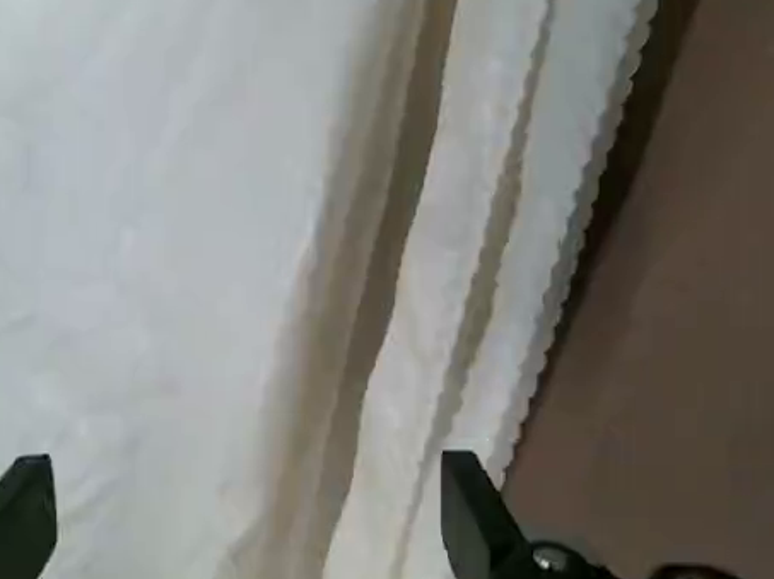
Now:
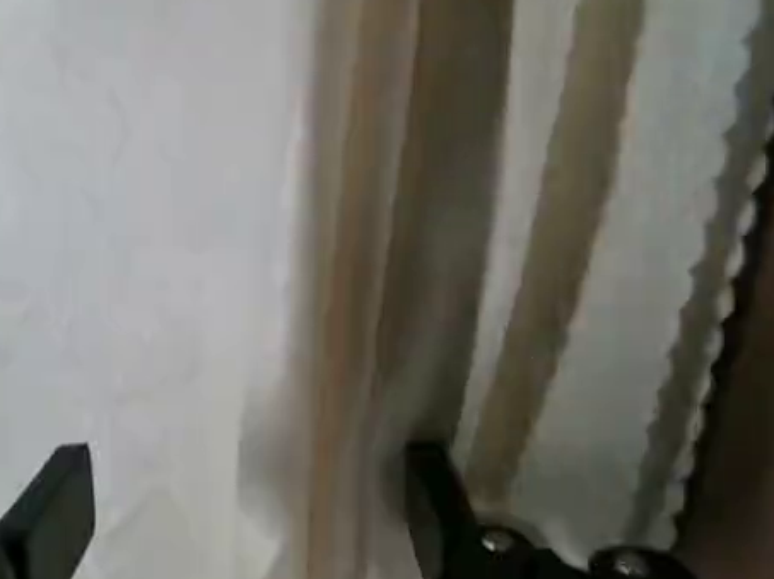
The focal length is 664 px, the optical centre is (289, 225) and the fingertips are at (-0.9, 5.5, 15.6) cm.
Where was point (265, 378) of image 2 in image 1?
[248, 404]
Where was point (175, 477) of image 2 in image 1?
[139, 469]
